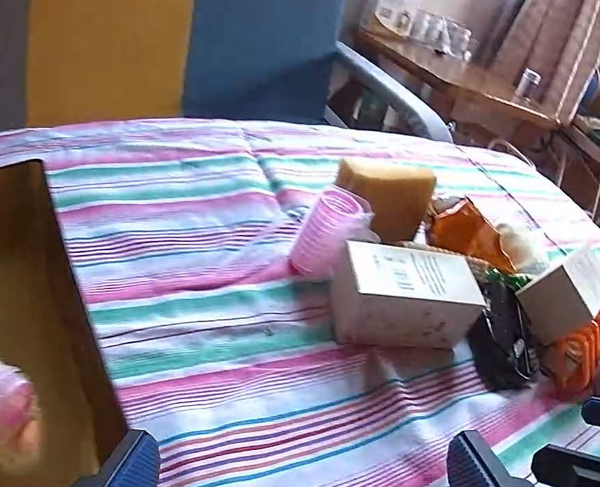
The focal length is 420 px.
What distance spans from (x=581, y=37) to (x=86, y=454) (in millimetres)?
1803

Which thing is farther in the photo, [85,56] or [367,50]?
[367,50]

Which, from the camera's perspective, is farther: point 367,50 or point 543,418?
point 367,50

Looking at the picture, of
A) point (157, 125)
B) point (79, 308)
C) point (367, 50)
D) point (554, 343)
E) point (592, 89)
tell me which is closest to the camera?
point (79, 308)

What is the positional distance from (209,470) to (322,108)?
1.000 meters

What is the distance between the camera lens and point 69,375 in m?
0.206

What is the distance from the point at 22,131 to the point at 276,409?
0.418 m

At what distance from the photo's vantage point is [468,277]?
27.8cm

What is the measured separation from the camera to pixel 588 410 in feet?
0.622

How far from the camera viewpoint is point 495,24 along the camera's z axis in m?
1.386

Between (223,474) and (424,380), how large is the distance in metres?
0.147

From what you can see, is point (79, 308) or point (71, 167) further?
point (71, 167)

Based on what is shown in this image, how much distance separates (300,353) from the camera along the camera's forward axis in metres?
0.257

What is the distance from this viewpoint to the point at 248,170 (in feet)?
1.337

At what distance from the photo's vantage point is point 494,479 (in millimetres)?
80

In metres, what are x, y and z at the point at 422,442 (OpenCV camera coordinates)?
(0.073, 0.114, 0.219)

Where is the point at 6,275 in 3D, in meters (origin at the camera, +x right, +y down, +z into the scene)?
(-0.206, 0.014, 0.246)

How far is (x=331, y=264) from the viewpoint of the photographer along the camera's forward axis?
0.304m

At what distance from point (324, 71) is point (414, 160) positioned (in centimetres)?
58.6

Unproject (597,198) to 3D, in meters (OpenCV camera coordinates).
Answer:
(1.406, -0.277, 1.656)

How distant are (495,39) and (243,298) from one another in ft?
5.332

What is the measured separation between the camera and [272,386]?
23.2 cm

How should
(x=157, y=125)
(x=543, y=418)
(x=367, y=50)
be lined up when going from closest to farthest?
(x=543, y=418)
(x=157, y=125)
(x=367, y=50)
